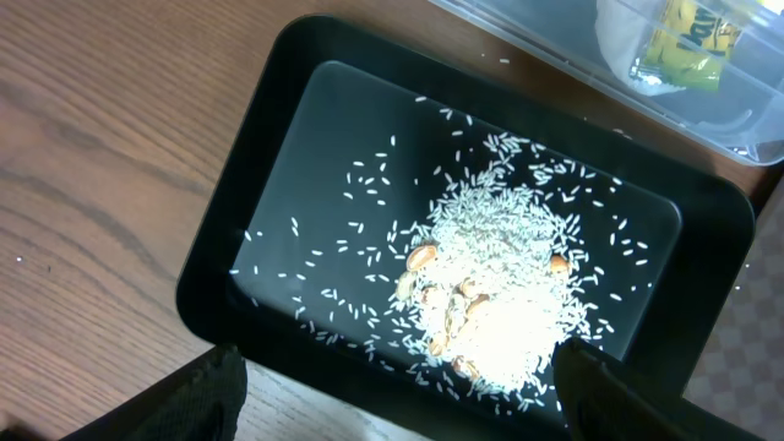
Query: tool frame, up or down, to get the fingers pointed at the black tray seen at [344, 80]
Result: Up.
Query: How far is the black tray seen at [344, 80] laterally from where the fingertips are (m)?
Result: Left by 0.03 m.
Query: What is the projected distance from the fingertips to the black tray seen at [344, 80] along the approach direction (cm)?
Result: 19 cm.
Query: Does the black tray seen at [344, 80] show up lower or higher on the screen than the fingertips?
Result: Higher.
